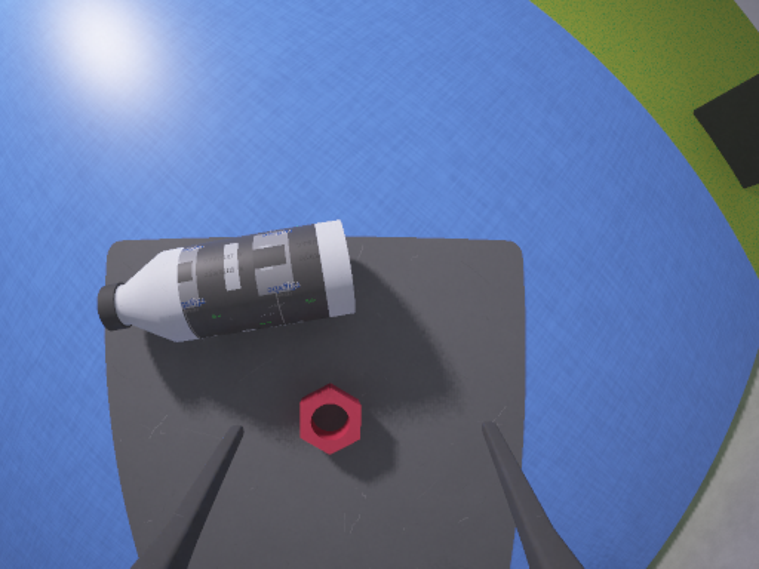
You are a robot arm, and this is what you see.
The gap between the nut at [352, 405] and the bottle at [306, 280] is 0.044 meters.
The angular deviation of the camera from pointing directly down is 10 degrees.
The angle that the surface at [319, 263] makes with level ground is 2 degrees.
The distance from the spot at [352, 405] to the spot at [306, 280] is 0.087 meters.
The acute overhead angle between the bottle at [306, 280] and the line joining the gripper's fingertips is 9 degrees.
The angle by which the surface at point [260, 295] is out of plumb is 67 degrees.
